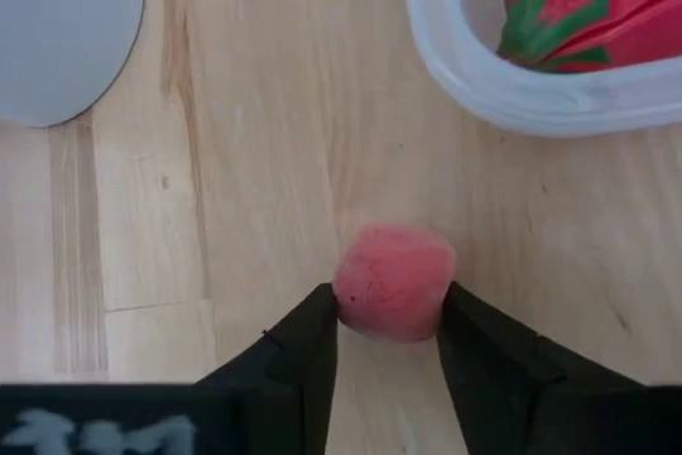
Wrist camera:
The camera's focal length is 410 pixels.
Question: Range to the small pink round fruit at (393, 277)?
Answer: I'd say 9cm.

